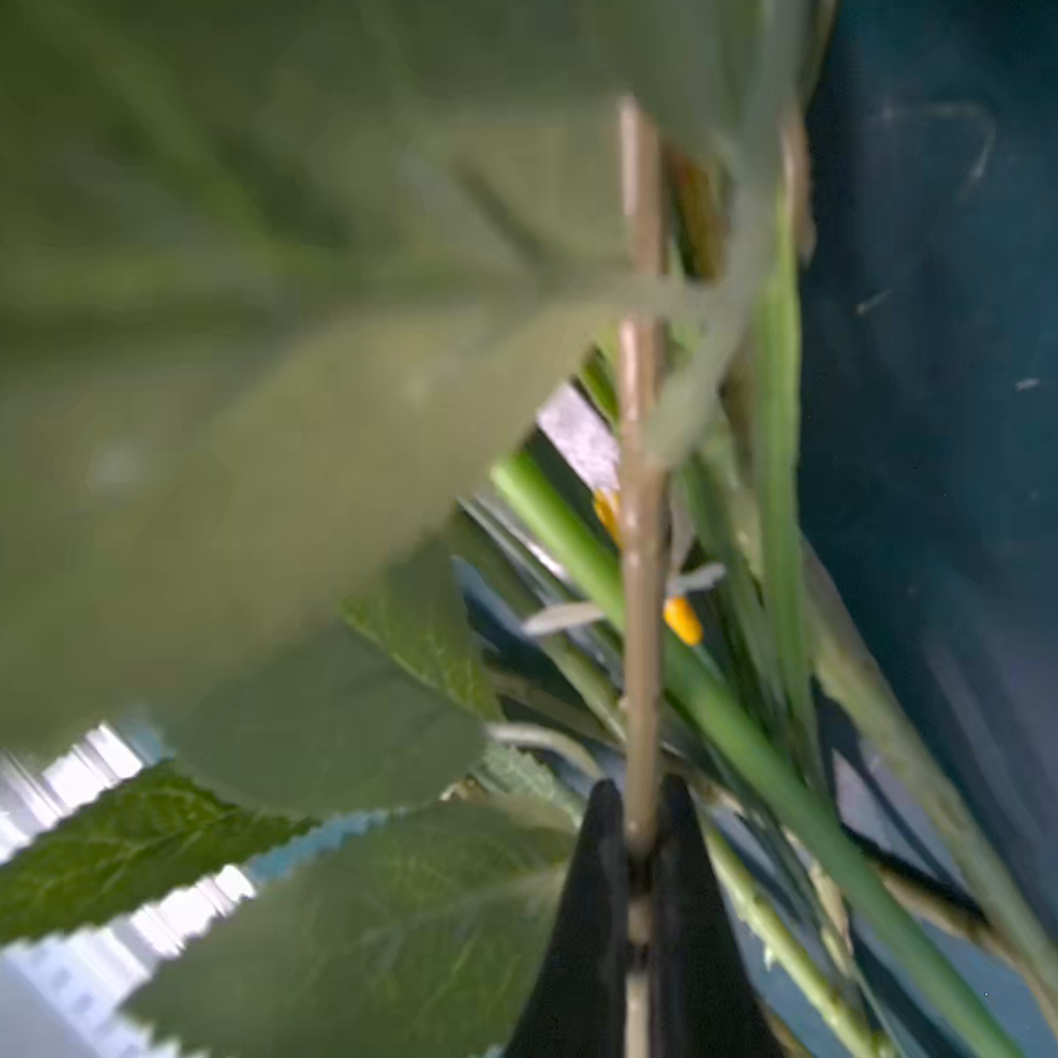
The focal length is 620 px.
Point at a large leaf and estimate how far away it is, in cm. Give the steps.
Pixel: (154, 832)
Edge pixels: (76, 810), (123, 913)
Apparent size = √((123 - 76)² + (913 - 810)²) = 113 px
Physical size ≈ 1.5 cm
Distance = focal length · physical size / apparent size = 620 · 1.5 / 113 = 8.2 cm
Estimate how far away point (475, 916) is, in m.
0.088
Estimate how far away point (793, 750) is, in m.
0.099
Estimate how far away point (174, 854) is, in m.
0.088
